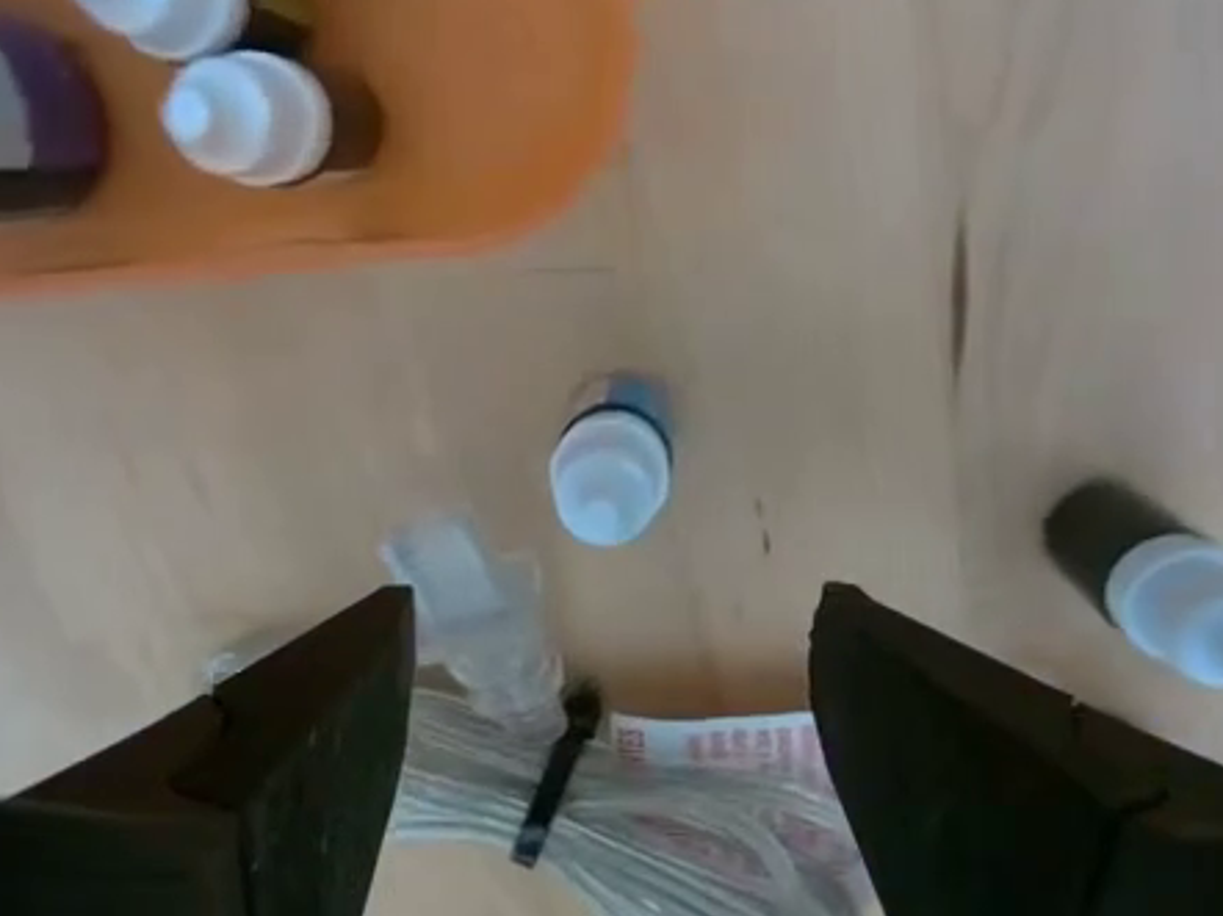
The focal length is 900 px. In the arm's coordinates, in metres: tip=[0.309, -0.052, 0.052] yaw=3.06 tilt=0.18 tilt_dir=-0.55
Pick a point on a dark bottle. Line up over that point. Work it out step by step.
Dark bottle: pixel (1171, 585)
Where the gripper would land: (644, 489)
Gap right in the picture ≈ 0.078 m
Gap up in the picture ≈ -0.003 m
Picture right, in the arm's axes = (cos(yaw), sin(yaw)) = (cos(3.06), sin(3.06)) = (-0.997, 0.082)
Picture up, in the arm's axes = (-sin(yaw), cos(yaw)) = (-0.082, -0.997)
Move = gap right × picture right + gap up × picture up = 0.078 × (-0.997, 0.082) + (-0.003) × (-0.082, -0.997) = (-0.078, 0.009) m
New position = tip + move = (0.309, -0.052) + (-0.078, 0.009) = (0.231, -0.043) m
Distance to move = √((-0.078)² + 0.009²) = 0.079 m
Lined up before the move (within 0.02 m)? 0.079 ≥ 0.02, so no
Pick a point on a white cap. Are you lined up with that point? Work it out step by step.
White cap: pixel (612, 474)
Where the gripper would land: (644, 489)
Gap right in the picture ≈ -0.002 m
Gap up in the picture ≈ 0.015 m
Picture right, in the arm's axes = (cos(yaw), sin(yaw)) = (cos(3.06), sin(3.06)) = (-0.997, 0.082)
Picture up, in the arm's axes = (-sin(yaw), cos(yaw)) = (-0.082, -0.997)
Move = gap right × picture right + gap up × picture up = -0.002 × (-0.997, 0.082) + 0.015 × (-0.082, -0.997) = (0.001, -0.015) m
New position = tip + move = (0.309, -0.052) + (0.001, -0.015) = (0.310, -0.067) m
Distance to move = √(0.001² + (-0.015)²) = 0.015 m
Lined up (within 0.02 m)? 0.015 < 0.02, so yes
